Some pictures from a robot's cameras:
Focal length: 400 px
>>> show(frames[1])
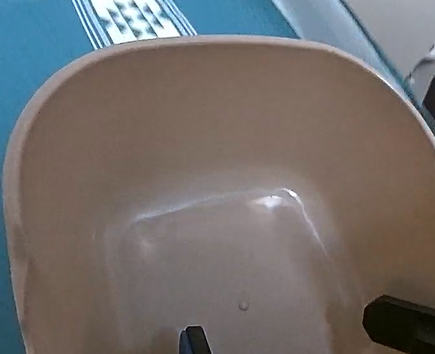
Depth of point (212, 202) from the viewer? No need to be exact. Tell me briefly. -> Point (212, 202) has a depth from the camera of 168 millimetres.
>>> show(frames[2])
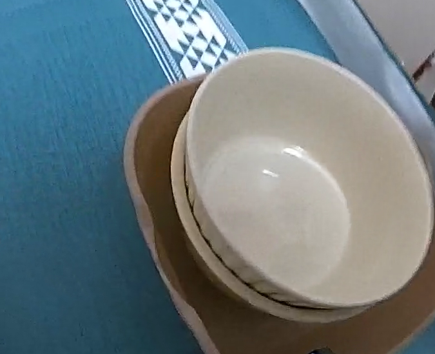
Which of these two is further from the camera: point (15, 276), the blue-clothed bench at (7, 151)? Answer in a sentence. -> Ranking point (15, 276) and the blue-clothed bench at (7, 151) by depth, the farther comes out as the blue-clothed bench at (7, 151).
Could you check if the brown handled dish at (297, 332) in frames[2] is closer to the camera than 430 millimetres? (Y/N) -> Y
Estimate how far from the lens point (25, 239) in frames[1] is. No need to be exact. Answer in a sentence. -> From the lens, point (25, 239) in frames[1] is about 78 millimetres away.
